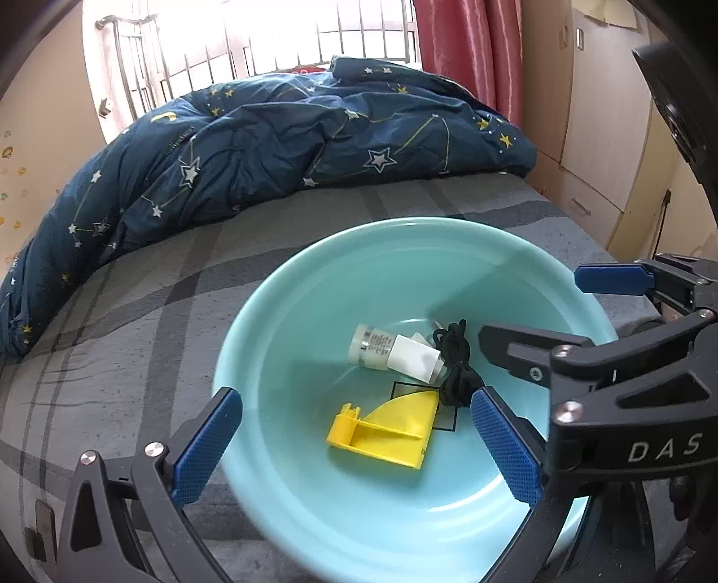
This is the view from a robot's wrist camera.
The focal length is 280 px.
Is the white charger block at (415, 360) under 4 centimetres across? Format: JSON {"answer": true}
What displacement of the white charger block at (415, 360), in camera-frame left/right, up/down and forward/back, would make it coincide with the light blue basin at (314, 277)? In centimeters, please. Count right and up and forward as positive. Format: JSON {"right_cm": -8.1, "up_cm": 6.7, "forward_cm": 0.9}
